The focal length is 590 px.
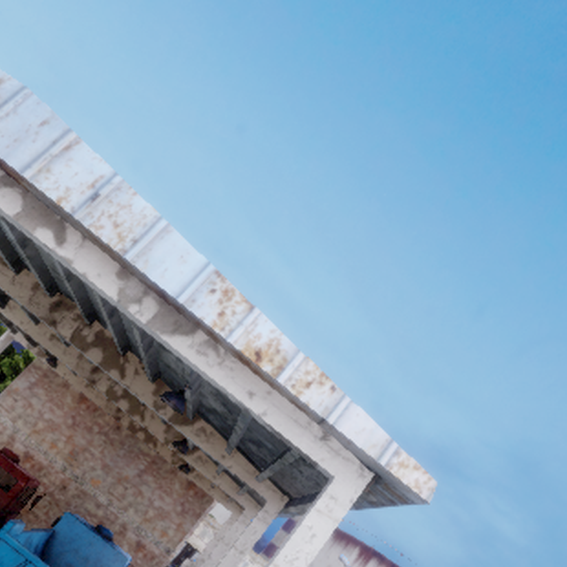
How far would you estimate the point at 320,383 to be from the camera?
7202mm

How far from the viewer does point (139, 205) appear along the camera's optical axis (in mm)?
7790

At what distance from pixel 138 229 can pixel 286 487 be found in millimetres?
7868

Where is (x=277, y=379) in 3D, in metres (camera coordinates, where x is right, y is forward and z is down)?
(-0.07, 7.14, 1.23)

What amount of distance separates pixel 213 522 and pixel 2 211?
5965 centimetres

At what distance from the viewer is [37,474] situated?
2545cm

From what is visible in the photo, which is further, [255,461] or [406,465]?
[255,461]

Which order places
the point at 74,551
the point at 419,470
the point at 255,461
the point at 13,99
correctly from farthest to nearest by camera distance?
the point at 74,551 → the point at 255,461 → the point at 13,99 → the point at 419,470

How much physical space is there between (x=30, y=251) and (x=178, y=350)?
6.56m

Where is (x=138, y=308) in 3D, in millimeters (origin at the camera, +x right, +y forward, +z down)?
(-1850, 7662, 389)

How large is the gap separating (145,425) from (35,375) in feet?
33.5

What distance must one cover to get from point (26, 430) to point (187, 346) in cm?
2212

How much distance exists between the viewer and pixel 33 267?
1314 cm

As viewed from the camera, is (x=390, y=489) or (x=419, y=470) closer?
(x=419, y=470)

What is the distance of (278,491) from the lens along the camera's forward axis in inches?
535

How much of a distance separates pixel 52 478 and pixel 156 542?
547 centimetres

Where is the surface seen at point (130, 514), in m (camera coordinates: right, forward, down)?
(-6.93, 25.28, 10.57)

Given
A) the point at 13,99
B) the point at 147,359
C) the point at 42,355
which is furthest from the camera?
the point at 42,355

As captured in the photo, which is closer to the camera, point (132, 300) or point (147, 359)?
point (132, 300)

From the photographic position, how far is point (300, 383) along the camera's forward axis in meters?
7.16

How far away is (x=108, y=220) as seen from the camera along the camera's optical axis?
301 inches

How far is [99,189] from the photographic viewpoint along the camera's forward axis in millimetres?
7796

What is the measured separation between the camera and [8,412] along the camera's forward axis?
26376 mm
